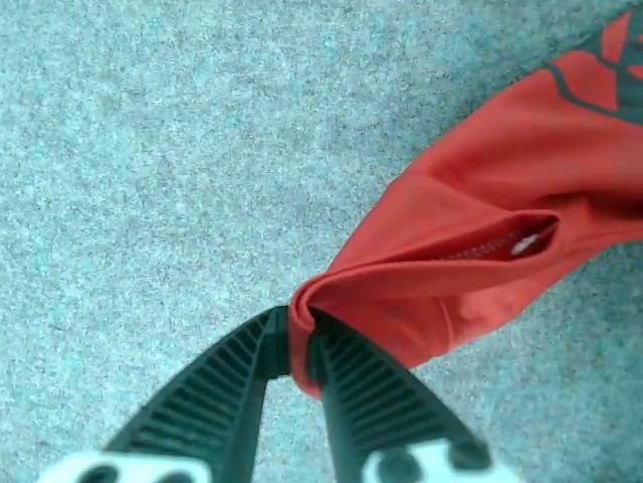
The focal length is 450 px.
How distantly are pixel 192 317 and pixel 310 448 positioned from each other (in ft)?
0.344

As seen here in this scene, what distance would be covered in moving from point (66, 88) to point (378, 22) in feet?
0.593

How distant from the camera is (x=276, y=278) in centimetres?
26.0

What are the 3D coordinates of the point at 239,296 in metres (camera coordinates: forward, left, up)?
(0.265, 0.047, -0.031)

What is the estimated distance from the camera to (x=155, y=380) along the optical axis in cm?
28.0

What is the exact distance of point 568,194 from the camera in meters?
0.198

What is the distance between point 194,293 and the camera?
269mm

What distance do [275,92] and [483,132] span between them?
114 millimetres

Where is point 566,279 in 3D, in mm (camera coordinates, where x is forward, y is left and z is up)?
(237, -128, -19)

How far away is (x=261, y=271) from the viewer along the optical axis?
261 mm

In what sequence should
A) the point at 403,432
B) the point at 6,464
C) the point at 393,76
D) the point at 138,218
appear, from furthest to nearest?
1. the point at 6,464
2. the point at 138,218
3. the point at 393,76
4. the point at 403,432

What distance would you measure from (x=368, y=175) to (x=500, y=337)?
0.113m

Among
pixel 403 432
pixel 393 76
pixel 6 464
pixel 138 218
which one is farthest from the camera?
pixel 6 464

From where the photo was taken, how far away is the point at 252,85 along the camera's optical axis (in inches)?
9.80

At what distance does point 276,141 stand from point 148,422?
186mm

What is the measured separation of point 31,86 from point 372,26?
200 millimetres

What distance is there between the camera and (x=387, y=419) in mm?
88

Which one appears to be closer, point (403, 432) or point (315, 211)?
point (403, 432)

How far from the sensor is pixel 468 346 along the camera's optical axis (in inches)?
9.79

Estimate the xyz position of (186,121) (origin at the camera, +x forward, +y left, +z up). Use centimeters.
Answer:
(25.6, 7.5, 6.8)

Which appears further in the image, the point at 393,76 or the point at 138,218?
the point at 138,218

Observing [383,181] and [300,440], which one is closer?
[383,181]

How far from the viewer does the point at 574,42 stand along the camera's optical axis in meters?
0.223
